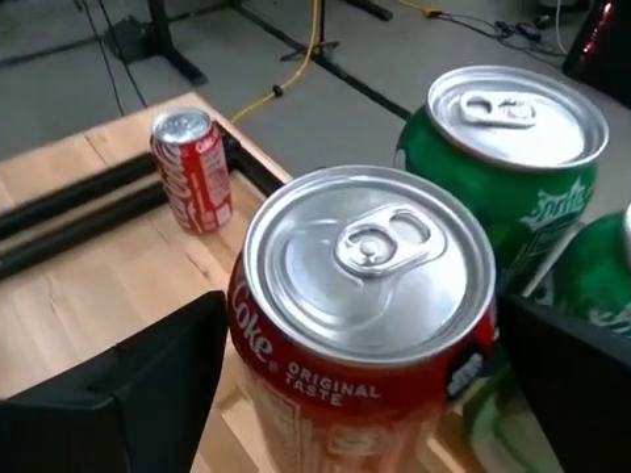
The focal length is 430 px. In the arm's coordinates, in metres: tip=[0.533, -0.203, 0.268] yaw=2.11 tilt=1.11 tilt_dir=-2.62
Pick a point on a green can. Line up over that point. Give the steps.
Green can: at (505, 137)
Where the gripper would land: (376, 308)
Gap right in the picture ≈ 0.037 m
Gap up in the picture ≈ 0.041 m
Picture right, in the arm's axes = (cos(yaw), sin(yaw)) = (cos(2.11), sin(2.11)) = (-0.513, 0.858)
Picture up, in the arm's axes = (-sin(yaw), cos(yaw)) = (-0.858, -0.513)
Move = gap right × picture right + gap up × picture up = 0.037 × (-0.513, 0.858) + 0.041 × (-0.858, -0.513) = (-0.054, 0.011) m
New position = tip + move = (0.533, -0.203) + (-0.054, 0.011) = (0.479, -0.192) m
Distance to move = √((-0.054)² + 0.011²) = 0.055 m
Lined up before moving (within 0.02 m)? 0.055 ≥ 0.02, so no
